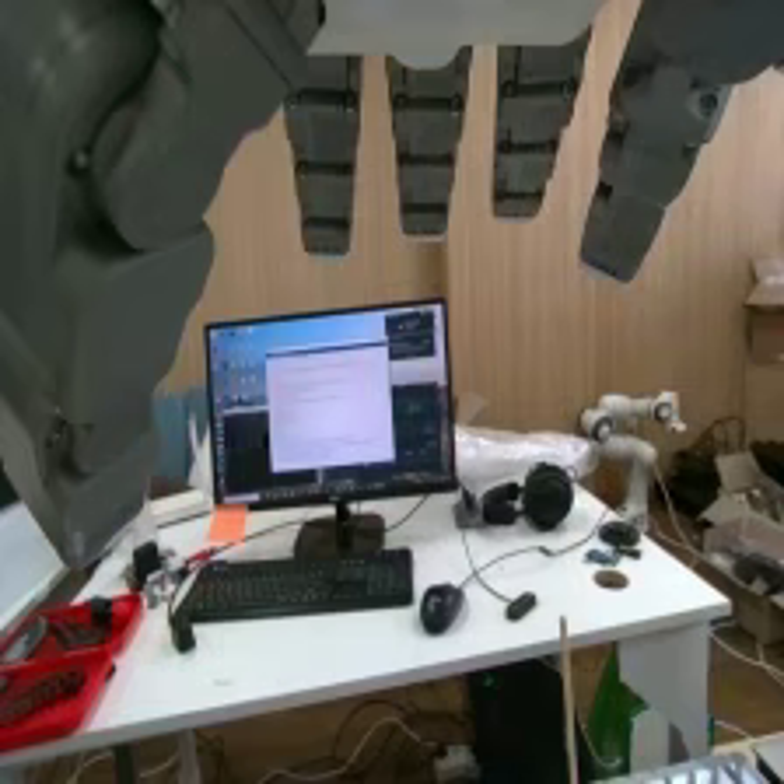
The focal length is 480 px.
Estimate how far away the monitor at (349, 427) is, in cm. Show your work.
Physical span: about 53.4 cm
Edge pixels: (211, 436), (452, 421)
Span in pixels = sqrt((452 - 211)^2 + (436 - 421)^2) = 241 px
Depth = focal length * physical span / span in pixels = 480 * 53.4 / 241 = 106.4 cm
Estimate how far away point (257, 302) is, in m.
2.686
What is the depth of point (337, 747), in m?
1.604
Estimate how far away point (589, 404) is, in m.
2.729
